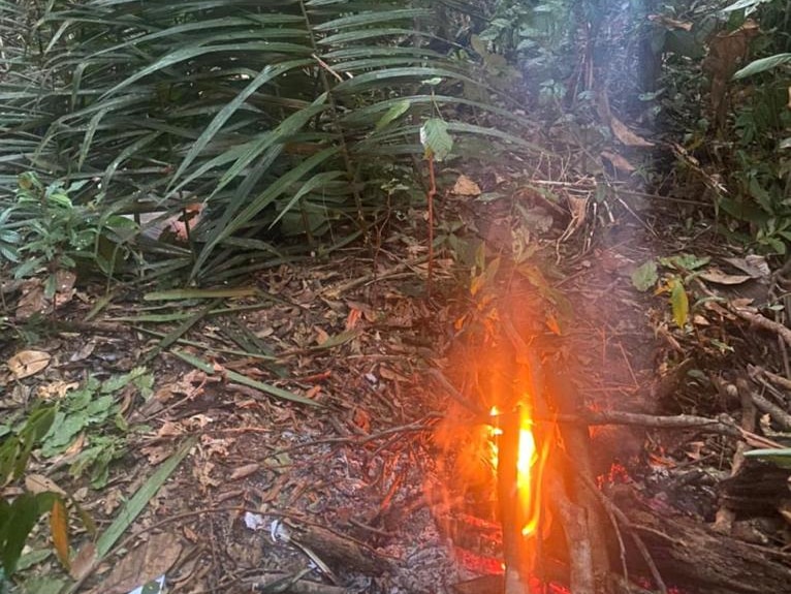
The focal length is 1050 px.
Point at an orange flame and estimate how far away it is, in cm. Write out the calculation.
Position in the image: (524, 467)
Opposite edges: (518, 405), (535, 534)
Span in pixels = √((535 - 518)² + (534 - 405)²) = 130 px
True span ≈ 22.1 cm
Depth = focal length × true span / span in pixels = 1050 × 22.1 / 130 = 178.5 cm
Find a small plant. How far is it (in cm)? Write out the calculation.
Position in the image: (671, 281)
Opposite edges: (645, 262), (689, 300)
Span in pixels = √((689 - 645)² + (300 - 262)²) = 58 px
True span ≈ 12.2 cm
Depth = focal length × true span / span in pixels = 1050 × 12.2 / 58 = 220.9 cm
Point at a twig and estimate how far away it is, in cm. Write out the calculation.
Position in the image: (655, 420)
Opposite edges: (554, 416), (739, 431)
Span in pixels = √((739 - 554)² + (431 - 416)²) = 186 px
True span ≈ 31.8 cm
Depth = focal length × true span / span in pixels = 1050 × 31.8 / 186 = 179.5 cm
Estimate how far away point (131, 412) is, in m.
1.96
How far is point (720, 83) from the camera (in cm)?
249.8
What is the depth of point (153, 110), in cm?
236.3
